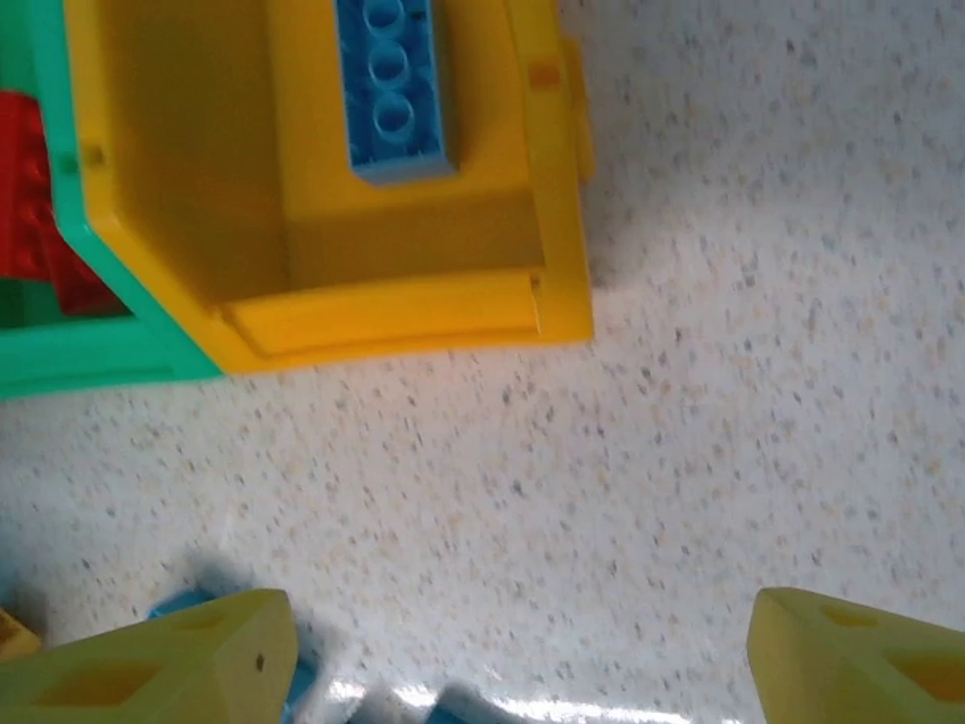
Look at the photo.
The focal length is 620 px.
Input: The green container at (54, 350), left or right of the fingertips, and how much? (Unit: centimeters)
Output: 15 centimetres to the left
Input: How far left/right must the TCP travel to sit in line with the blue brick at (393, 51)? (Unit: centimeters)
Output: 4 centimetres to the left
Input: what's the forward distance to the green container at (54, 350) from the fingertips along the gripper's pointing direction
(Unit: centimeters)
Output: 12 centimetres
